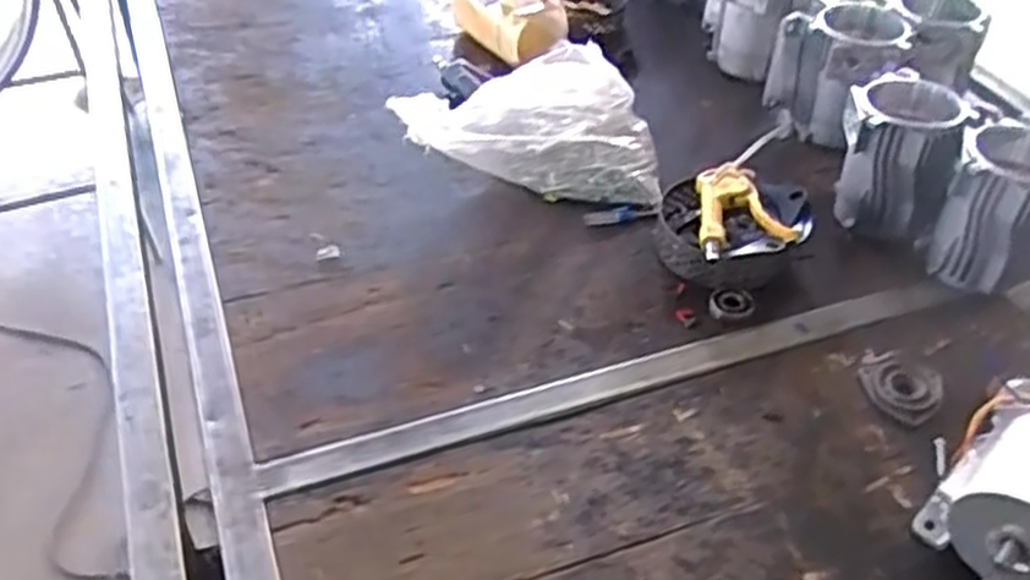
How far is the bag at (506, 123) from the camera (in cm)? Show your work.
Endpoints: (385, 107), (644, 120)
Real size ≈ 28.0 cm
Size in pixels = √((644 - 385)² + (120 - 107)²) = 259 px
Focal length ≈ 910 px
Distance = focal length × real size / size in pixels = 910 × 28.0 / 259 = 98.4 cm
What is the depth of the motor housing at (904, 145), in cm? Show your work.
Endpoints: (918, 75), (860, 235)
Real size ≈ 17.3 cm
Size in pixels = √((918 - 860)² + (235 - 75)²) = 170 px
Distance = focal length × real size / size in pixels = 910 × 17.3 / 170 = 92.6 cm
